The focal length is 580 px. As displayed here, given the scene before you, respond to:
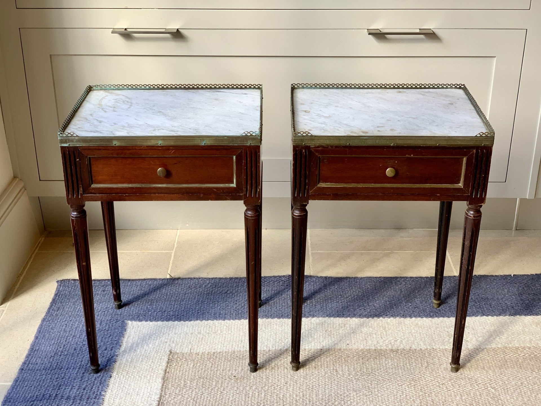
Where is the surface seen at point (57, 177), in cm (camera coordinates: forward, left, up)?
(218, 79, 9)

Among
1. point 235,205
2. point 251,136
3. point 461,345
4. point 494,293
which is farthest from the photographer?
point 235,205

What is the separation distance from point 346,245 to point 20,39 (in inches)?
54.1

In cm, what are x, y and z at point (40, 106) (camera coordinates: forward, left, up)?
(207, 81, 34)

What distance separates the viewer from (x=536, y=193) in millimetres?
2188

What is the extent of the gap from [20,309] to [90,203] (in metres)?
0.54

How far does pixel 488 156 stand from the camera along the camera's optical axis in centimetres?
137

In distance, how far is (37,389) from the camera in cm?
158

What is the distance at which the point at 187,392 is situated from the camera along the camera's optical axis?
157 cm

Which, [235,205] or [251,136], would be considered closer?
[251,136]

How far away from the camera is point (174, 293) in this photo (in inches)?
78.0

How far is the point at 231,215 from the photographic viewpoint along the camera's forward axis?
92.2 inches

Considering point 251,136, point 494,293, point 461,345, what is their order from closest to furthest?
point 251,136, point 461,345, point 494,293

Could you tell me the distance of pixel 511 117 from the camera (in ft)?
6.81

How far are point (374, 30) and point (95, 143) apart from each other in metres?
1.05

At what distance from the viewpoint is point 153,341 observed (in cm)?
175

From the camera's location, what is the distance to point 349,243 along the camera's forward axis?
2.27m

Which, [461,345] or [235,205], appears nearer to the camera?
[461,345]

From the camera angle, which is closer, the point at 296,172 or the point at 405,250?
the point at 296,172

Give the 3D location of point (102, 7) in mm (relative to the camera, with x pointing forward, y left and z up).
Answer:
(1933, 555, 647)

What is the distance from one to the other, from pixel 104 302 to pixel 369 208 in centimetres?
108

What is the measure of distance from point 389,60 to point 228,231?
2.97ft

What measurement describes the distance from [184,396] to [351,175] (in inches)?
28.9
